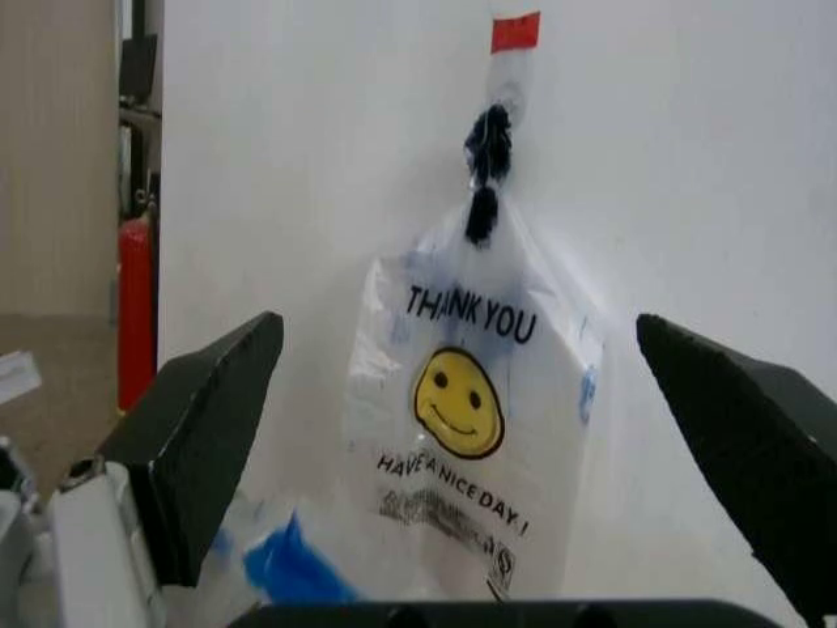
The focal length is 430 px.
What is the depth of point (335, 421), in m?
0.613
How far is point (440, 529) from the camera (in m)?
0.499
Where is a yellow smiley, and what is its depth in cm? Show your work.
Pixel: (454, 399)
Edge pixels: (432, 432), (488, 379)
Size in the image = √((488 - 432)² + (432 - 379)²) = 77 px
True size ≈ 8.5 cm
Distance from the camera = focal length · true size / size in the image = 430 · 8.5 / 77 = 47.5 cm
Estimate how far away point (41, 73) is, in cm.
155.9
